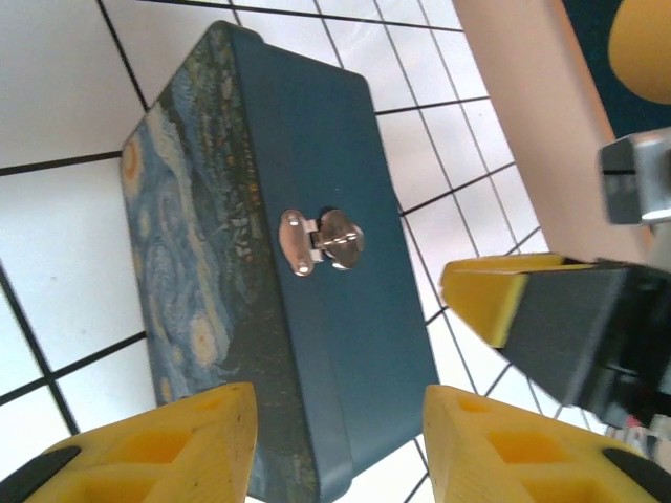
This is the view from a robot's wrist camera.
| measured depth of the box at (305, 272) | 13.9 cm |
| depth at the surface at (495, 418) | 7.3 cm |
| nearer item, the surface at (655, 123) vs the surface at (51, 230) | The surface at (51, 230) |
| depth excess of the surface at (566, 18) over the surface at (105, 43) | 30.6 cm |
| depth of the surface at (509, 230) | 53.1 cm |
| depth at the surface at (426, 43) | 50.4 cm |
